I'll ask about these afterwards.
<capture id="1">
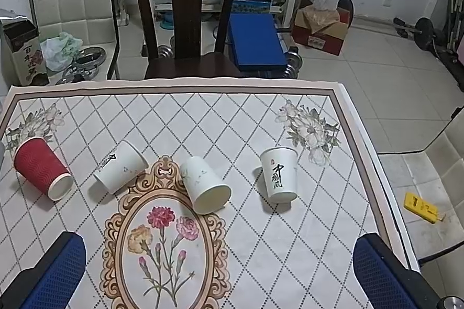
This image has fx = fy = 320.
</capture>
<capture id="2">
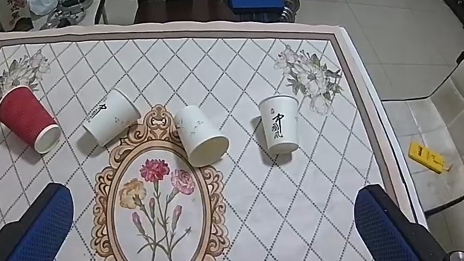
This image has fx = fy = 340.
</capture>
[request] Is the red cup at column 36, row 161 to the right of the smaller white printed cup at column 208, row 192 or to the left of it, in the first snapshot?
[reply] left
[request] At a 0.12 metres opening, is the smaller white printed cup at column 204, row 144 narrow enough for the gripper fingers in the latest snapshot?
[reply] yes
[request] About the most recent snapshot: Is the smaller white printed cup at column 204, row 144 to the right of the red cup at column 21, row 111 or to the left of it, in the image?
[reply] right
